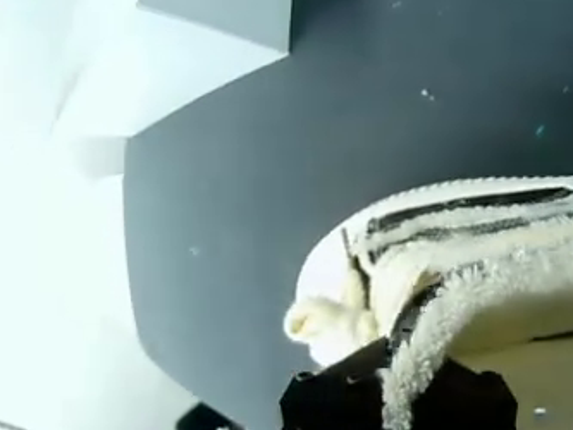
**Question:** Find the distance between pixel (x=312, y=382) and pixel (x=369, y=147). (Unit: inches)
**Answer:** 7.0

**Question:** What's the range from the camera to pixel (x=312, y=382) (inches)?
**Answer:** 3.4

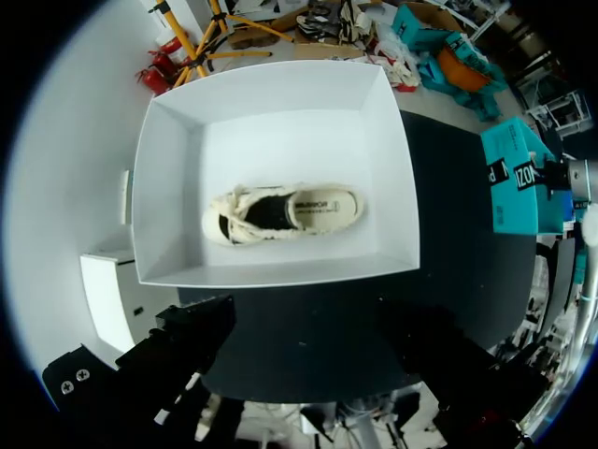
**Question:** Find the distance between pixel (x=332, y=64) and pixel (x=261, y=201). (Unit: inches)
**Answer:** 9.1

**Question:** What's the range from the camera to pixel (x=187, y=135) (inches)?
**Answer:** 13.2

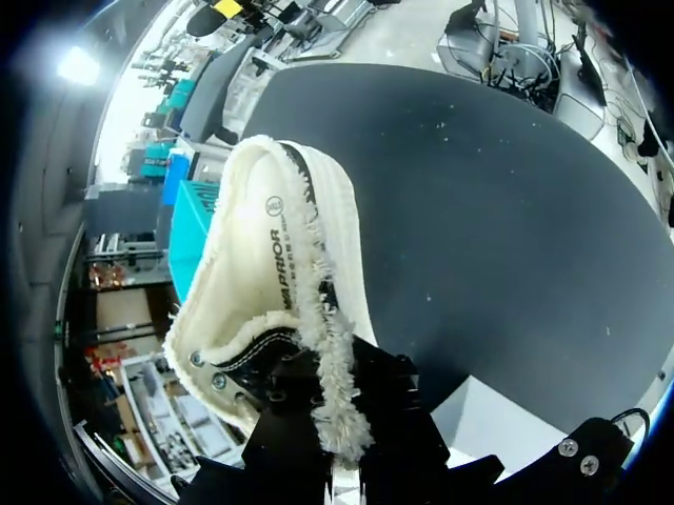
**Question:** Find the distance between pixel (x=414, y=339) and pixel (x=435, y=95). (Unit: inches)
**Answer:** 14.5

**Question:** What's the range from the camera to pixel (x=381, y=329) (inches)?
**Answer:** 12.8

